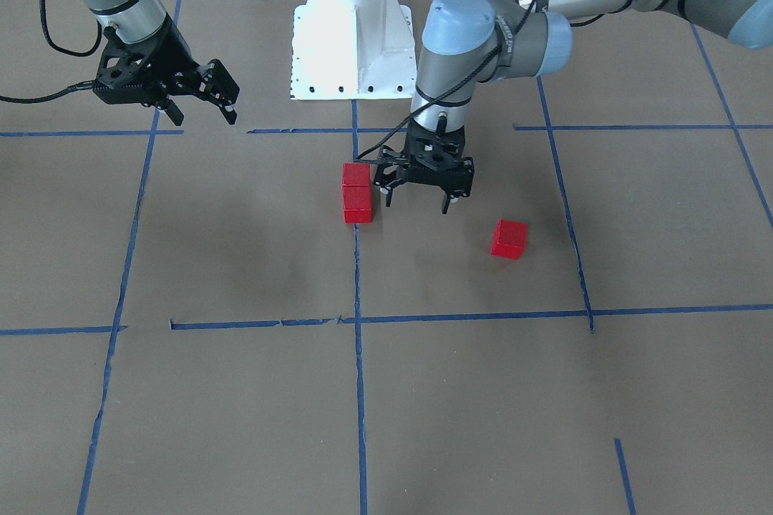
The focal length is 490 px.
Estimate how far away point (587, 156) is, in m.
1.003
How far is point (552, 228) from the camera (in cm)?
92.2
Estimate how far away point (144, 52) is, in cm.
60.3
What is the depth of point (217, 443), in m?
0.751
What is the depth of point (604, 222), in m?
0.934
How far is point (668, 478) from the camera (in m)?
0.754
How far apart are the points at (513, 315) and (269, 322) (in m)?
0.416
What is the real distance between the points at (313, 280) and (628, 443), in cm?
57.3
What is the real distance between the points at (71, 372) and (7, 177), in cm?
41.6
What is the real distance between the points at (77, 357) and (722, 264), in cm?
113.0
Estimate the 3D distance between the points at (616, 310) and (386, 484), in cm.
48.8
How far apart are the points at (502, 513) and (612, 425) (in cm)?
22.3
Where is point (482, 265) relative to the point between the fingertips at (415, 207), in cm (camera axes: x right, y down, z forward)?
12.5, 9.5, 8.4
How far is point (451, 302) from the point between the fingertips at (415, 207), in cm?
18.1
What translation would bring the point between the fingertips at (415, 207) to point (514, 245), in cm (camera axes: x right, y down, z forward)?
17.4, 6.1, 5.0
